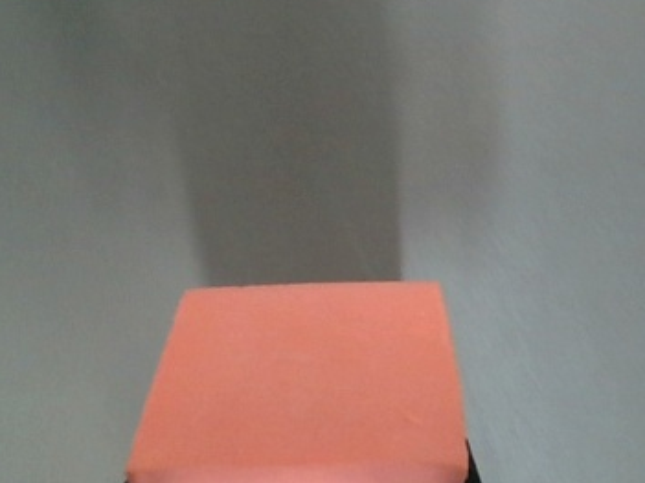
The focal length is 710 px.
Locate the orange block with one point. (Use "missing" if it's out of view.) (300, 474)
